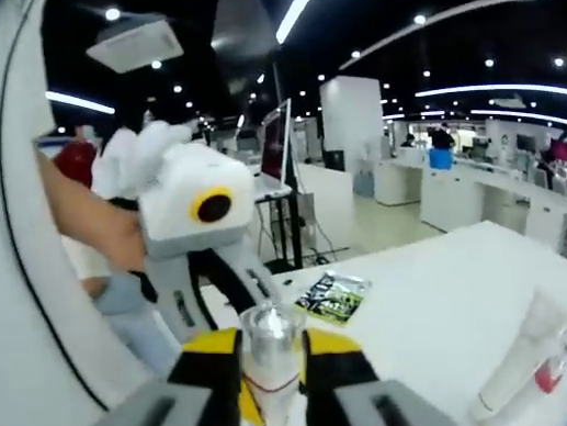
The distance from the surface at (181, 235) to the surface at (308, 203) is 1.90 m.
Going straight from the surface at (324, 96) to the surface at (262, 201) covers 4.82 m.
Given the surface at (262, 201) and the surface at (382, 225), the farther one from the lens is the surface at (382, 225).
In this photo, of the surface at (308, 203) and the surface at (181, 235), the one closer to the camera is the surface at (181, 235).
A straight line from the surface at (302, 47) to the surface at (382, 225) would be 3.12 m long.
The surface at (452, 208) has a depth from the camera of 2.13 m.
